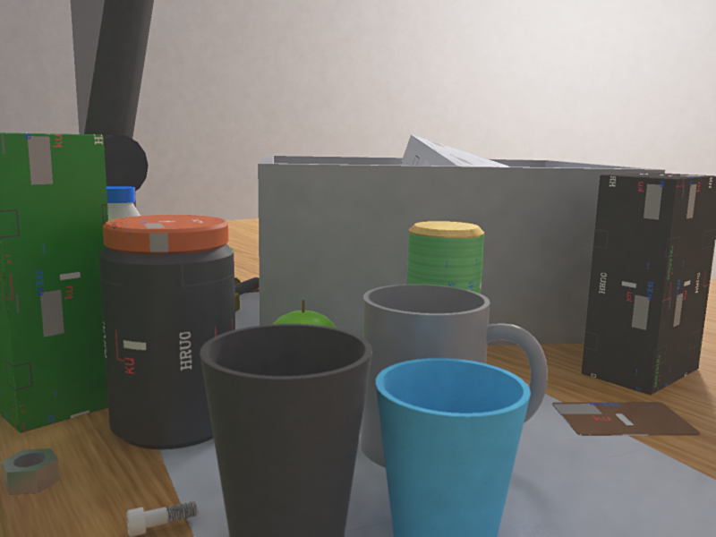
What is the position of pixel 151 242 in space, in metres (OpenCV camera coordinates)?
(-0.120, -0.015, 0.371)

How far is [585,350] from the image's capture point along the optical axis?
54.0cm

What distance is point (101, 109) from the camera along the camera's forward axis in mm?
677

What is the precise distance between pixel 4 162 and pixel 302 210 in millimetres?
245

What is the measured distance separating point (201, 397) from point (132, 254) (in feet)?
0.321

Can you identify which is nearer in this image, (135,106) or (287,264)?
(287,264)

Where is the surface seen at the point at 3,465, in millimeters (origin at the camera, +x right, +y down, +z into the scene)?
(-196, 109, 353)

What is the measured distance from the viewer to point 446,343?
0.360 m

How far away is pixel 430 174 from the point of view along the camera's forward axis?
0.577 m

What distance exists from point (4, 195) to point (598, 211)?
1.406 feet

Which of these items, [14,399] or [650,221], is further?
[650,221]

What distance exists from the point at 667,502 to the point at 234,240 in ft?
3.171

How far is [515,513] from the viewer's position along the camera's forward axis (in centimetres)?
33.9

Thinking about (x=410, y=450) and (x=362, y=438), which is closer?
(x=410, y=450)

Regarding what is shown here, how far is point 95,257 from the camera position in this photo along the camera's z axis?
436mm

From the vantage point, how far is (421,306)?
17.00 inches

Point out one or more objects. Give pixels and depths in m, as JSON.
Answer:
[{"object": "jar", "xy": [163, 323], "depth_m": 0.378}, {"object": "cup", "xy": [286, 425], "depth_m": 0.263}, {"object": "bolt", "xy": [157, 516], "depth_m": 0.316}]

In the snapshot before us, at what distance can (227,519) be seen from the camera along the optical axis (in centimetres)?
29.7
